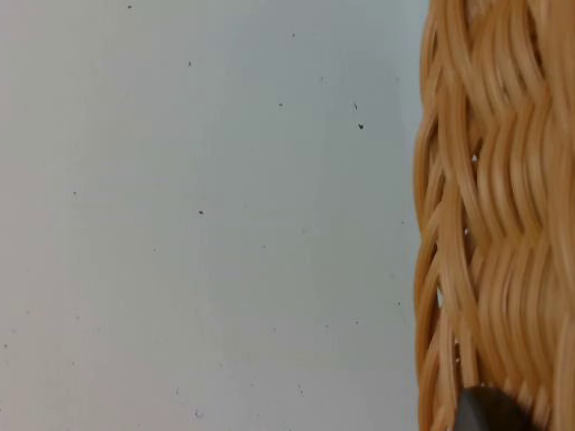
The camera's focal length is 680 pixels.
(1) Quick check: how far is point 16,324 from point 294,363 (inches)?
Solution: about 4.5 inches
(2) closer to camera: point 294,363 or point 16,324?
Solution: point 16,324
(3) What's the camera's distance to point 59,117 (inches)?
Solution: about 10.5 inches
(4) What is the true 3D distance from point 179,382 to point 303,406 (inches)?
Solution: about 2.2 inches
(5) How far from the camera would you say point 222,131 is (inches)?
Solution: about 11.8 inches
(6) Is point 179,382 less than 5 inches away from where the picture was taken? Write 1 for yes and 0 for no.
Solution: 0
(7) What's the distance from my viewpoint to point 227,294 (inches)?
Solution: about 11.2 inches
